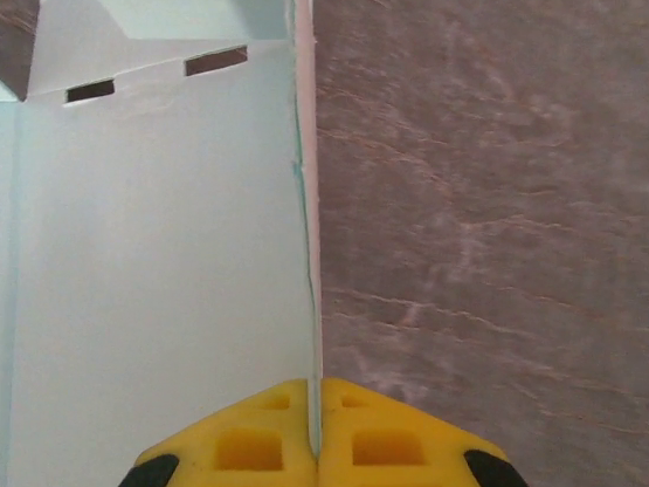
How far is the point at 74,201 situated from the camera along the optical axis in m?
0.144

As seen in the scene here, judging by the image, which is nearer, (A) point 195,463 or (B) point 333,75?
(A) point 195,463

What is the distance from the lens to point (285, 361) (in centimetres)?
14.7

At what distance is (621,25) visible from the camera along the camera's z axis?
0.833 feet

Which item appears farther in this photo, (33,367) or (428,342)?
(428,342)

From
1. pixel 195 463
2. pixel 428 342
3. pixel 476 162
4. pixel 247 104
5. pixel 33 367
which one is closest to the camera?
pixel 195 463

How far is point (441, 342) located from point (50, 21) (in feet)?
0.626

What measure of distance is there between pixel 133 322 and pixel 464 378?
0.131 metres

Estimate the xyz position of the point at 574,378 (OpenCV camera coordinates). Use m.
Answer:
(0.112, 0.061, 0.208)

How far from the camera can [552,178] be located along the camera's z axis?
22.1cm

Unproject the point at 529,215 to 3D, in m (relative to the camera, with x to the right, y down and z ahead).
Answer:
(0.095, -0.013, 0.214)

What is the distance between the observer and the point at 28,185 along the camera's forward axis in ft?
0.465

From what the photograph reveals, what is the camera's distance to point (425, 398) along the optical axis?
0.603 feet

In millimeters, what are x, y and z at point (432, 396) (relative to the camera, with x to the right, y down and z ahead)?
(43, 61, 185)

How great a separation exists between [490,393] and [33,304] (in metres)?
0.173

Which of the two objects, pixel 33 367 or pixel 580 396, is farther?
pixel 580 396

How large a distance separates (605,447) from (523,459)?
1.75 inches

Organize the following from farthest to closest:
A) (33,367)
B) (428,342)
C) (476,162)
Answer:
(476,162), (428,342), (33,367)

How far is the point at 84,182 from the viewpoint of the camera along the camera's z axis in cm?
14.5

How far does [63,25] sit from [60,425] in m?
0.133

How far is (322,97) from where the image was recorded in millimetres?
189

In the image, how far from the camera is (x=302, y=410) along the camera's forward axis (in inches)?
3.09

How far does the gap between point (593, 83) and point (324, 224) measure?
172mm
